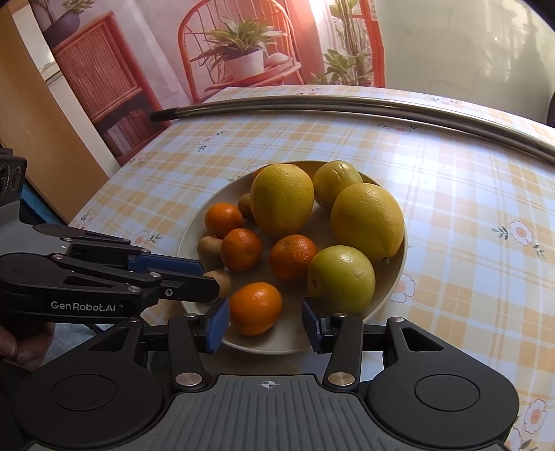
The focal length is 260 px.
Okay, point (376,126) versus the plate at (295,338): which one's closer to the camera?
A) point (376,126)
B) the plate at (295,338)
B
